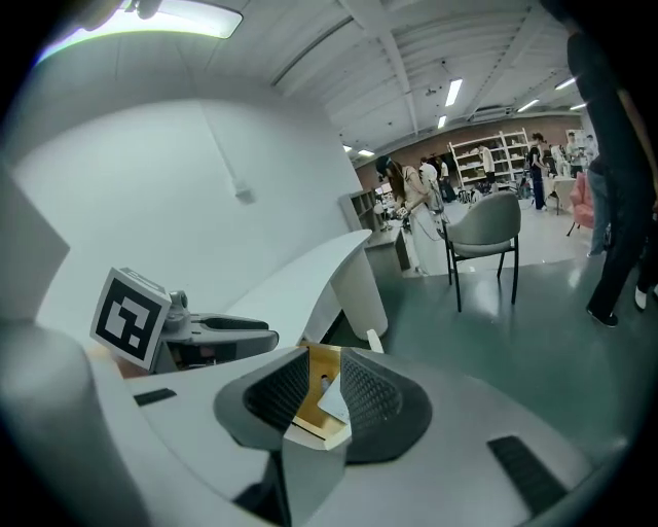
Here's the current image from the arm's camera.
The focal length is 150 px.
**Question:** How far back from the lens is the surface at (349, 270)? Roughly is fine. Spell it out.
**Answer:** Eighty-eight centimetres.

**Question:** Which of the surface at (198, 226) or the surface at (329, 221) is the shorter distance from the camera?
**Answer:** The surface at (198, 226).

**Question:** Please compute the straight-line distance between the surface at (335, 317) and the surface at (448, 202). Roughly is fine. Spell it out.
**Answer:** Five hundred sixty-eight centimetres.

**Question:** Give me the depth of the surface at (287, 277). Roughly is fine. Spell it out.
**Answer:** Seventy-five centimetres.

